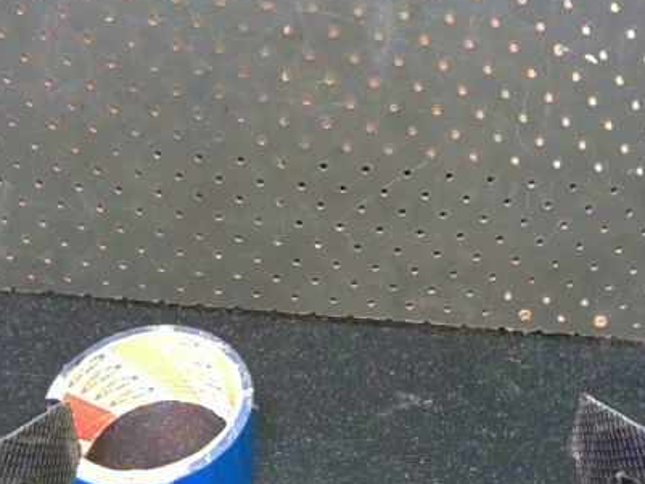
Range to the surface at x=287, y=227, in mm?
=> Around 336 millimetres.
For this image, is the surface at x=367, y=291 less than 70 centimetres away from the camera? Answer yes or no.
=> Yes.
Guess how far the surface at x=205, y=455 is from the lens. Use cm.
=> Around 20.9 centimetres.
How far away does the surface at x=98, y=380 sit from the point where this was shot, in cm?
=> Around 25.6 centimetres.
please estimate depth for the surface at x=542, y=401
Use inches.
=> Around 12.1 inches.
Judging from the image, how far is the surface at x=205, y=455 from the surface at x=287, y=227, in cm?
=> Around 16.0 centimetres.
